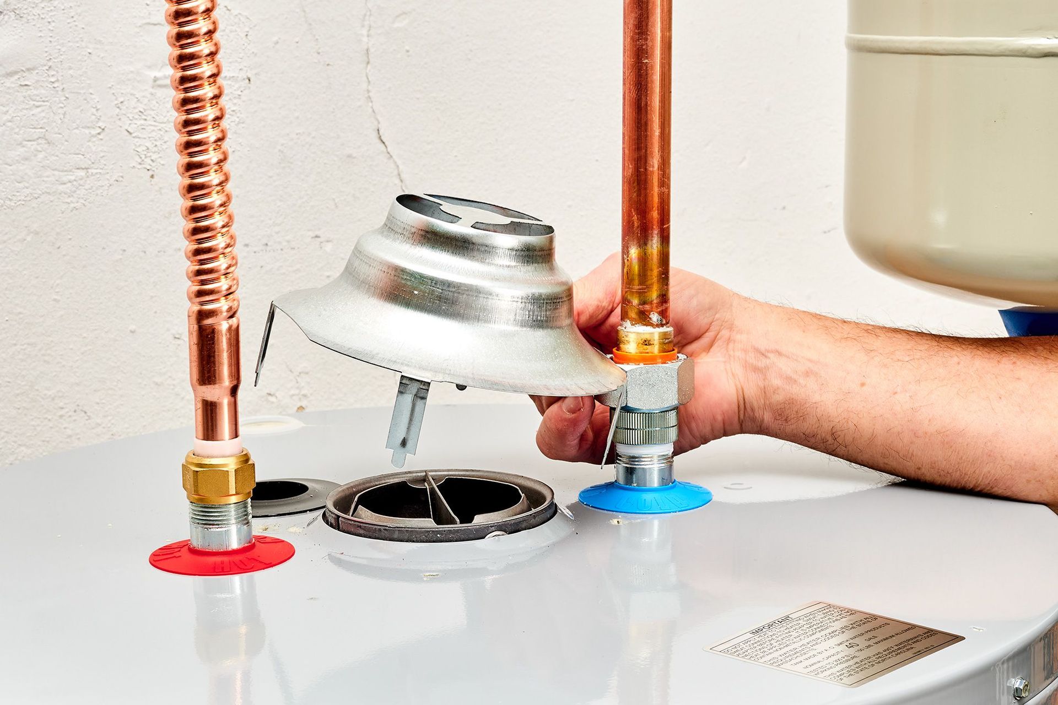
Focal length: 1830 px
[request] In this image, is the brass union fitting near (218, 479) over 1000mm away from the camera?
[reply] No.
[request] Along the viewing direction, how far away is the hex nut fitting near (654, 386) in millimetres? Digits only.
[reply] 852
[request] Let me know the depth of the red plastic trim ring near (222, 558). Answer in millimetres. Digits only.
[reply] 786
